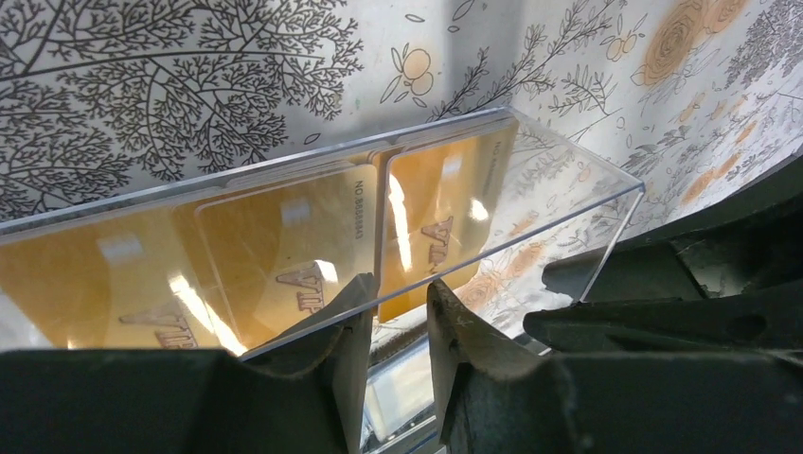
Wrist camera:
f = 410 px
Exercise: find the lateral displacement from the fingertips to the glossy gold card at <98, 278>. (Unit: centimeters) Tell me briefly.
Close to 8.1 centimetres to the left.
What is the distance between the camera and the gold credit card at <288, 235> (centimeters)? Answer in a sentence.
Its depth is about 13.4 centimetres.
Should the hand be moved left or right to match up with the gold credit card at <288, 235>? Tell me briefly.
Left, that's it.
